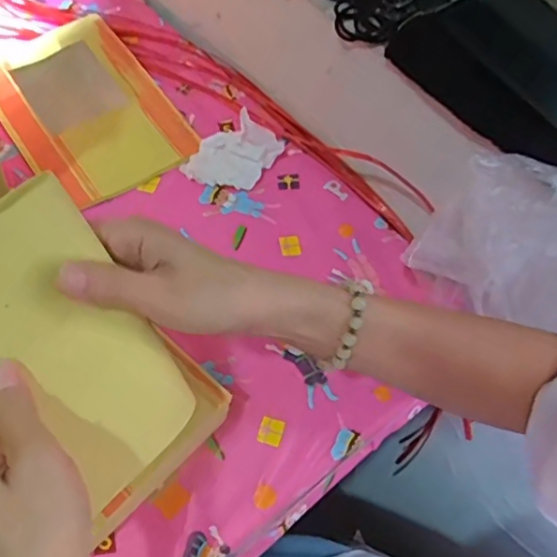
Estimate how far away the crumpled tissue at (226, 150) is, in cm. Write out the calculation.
Opposite edges: (246, 109), (187, 177)
Actual span: about 8.7 cm
Apparent span = sqrt((246 - 187)^2 + (177 - 109)^2) = 90 px
Focal length: about 580 px
Distance = focal length * actual span / apparent span = 580 * 8.7 / 90 = 56.1 cm
